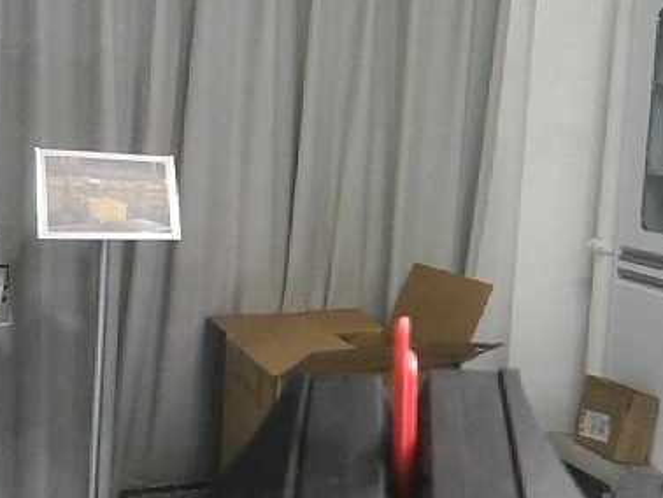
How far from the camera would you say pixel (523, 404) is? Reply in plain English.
Pixel (523, 404) lies at roughly 10.0 cm from the camera.

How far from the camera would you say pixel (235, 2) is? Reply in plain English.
Pixel (235, 2) lies at roughly 245.5 cm from the camera.

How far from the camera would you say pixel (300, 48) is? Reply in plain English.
Pixel (300, 48) lies at roughly 254.9 cm from the camera.

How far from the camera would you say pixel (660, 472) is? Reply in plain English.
Pixel (660, 472) lies at roughly 238.6 cm from the camera.

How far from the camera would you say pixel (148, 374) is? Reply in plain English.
Pixel (148, 374) lies at roughly 257.1 cm from the camera.

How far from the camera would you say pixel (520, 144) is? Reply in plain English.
Pixel (520, 144) lies at roughly 270.0 cm from the camera.

